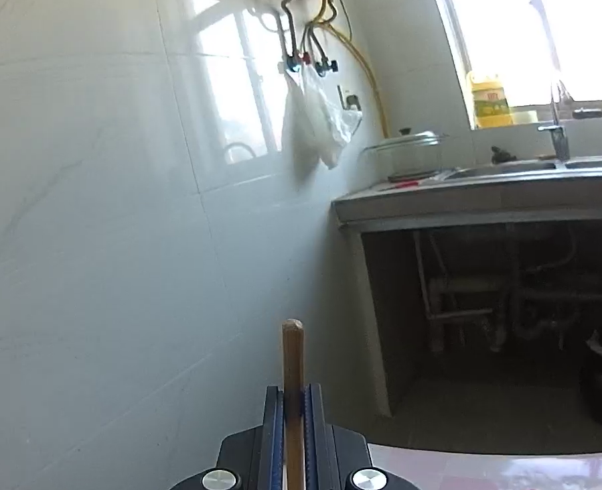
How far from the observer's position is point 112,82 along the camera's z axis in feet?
2.079

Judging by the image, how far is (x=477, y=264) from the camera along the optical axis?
1.485m

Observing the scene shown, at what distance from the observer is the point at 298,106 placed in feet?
3.570

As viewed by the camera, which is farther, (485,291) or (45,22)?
(485,291)

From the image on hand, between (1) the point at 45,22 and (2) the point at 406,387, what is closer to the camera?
(1) the point at 45,22

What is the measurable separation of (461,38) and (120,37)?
131.0 cm

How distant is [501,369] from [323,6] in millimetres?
1422

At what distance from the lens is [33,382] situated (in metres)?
0.481

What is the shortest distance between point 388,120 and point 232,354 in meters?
1.134

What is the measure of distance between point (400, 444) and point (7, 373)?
1.136 metres

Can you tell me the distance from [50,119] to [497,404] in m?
1.474

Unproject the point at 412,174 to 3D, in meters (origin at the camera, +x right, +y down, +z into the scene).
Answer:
(0.374, -0.243, 1.346)

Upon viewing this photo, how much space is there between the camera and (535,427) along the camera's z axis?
104.6 centimetres

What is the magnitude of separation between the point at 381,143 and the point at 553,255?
0.673 meters

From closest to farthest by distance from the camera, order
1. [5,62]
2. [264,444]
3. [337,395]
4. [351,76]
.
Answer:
1. [264,444]
2. [5,62]
3. [337,395]
4. [351,76]

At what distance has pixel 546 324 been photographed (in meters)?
1.213

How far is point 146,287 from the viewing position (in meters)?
0.670

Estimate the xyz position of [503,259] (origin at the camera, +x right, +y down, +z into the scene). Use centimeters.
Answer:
(70.7, 3.2, 131.8)

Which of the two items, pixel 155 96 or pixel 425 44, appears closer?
pixel 155 96

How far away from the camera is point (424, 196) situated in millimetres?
1043

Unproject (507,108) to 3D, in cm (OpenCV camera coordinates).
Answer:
(77.0, -53.8, 135.9)

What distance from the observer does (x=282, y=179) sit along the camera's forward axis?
100.8cm

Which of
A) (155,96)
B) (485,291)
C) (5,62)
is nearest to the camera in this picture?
(5,62)
